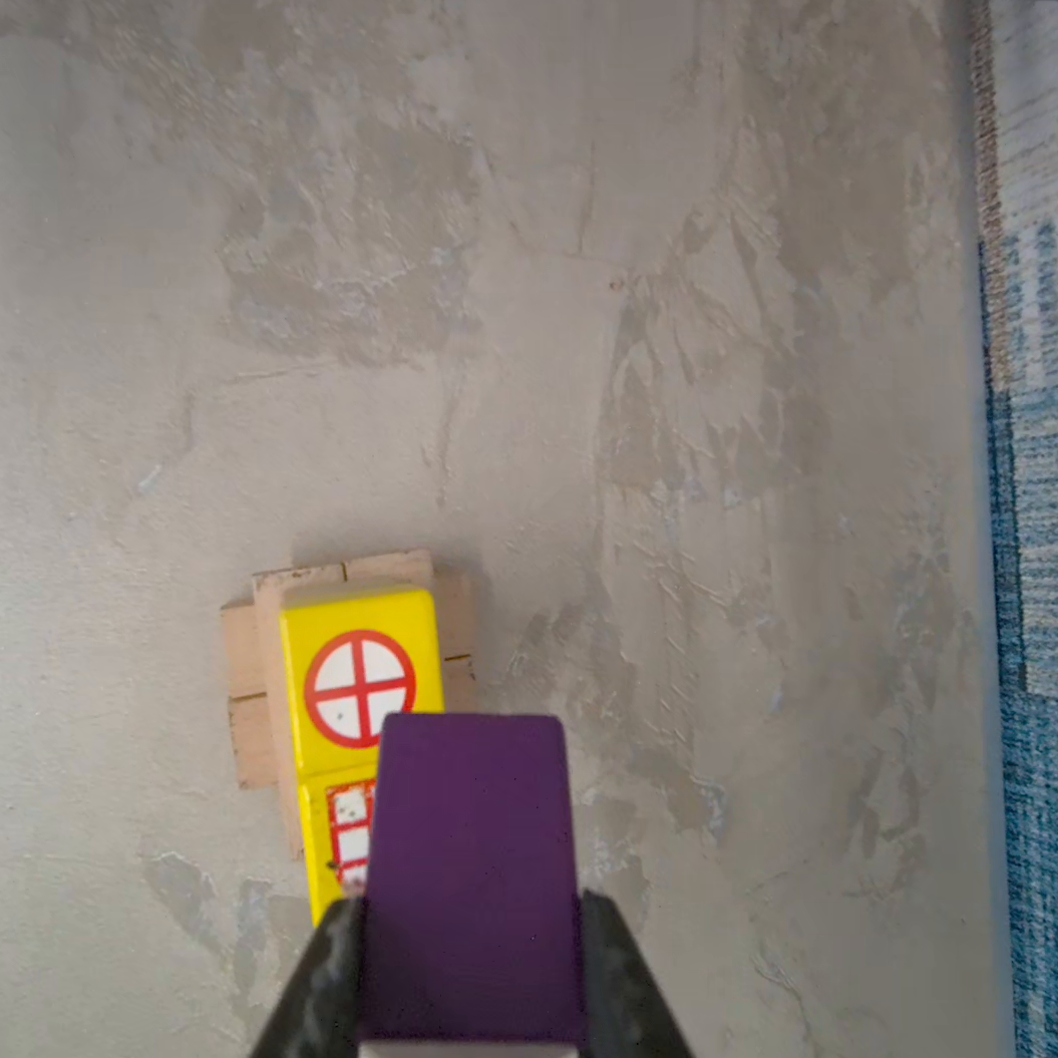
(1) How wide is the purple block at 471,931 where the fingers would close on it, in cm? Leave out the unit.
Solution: 2.8
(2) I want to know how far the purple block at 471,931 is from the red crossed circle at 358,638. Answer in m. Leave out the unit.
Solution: 0.054
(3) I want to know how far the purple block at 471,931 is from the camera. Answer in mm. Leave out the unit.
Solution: 89
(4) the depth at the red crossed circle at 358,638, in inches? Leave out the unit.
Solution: 5.0
